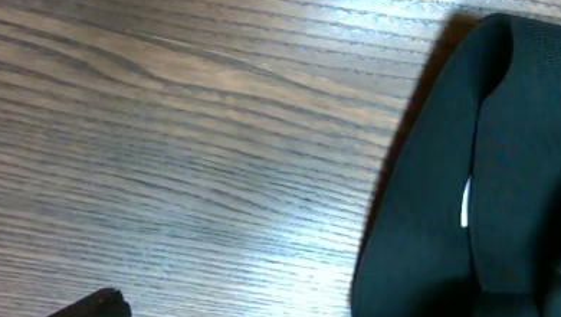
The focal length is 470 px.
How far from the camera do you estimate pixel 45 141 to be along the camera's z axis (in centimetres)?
19.2

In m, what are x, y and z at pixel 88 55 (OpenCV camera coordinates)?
(-0.067, -0.037, 0.179)

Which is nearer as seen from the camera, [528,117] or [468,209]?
[528,117]

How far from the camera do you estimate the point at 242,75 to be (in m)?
0.18

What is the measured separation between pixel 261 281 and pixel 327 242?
1.39 inches

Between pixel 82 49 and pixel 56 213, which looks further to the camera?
pixel 56 213

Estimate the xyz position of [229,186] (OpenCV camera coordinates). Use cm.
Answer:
(-2.0, 1.1, 19.7)

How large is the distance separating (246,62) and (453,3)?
0.264ft

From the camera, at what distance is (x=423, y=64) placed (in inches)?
6.90

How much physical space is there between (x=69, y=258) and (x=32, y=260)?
0.01 m

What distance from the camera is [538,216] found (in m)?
0.19

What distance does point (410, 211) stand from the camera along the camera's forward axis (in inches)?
7.71

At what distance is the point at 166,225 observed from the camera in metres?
0.20

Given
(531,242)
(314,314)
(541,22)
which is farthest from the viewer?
(314,314)

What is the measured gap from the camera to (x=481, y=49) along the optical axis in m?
0.17

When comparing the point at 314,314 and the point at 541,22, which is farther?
the point at 314,314

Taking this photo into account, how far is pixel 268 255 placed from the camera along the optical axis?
0.688 feet

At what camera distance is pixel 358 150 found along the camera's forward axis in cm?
19.0

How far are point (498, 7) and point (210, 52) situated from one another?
4.31 inches

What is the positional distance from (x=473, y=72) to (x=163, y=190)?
132 mm

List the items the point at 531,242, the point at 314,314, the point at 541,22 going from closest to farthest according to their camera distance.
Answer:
1. the point at 541,22
2. the point at 531,242
3. the point at 314,314

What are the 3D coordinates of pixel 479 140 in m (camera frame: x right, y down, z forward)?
(0.080, -0.007, 0.179)

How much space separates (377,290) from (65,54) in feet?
0.52
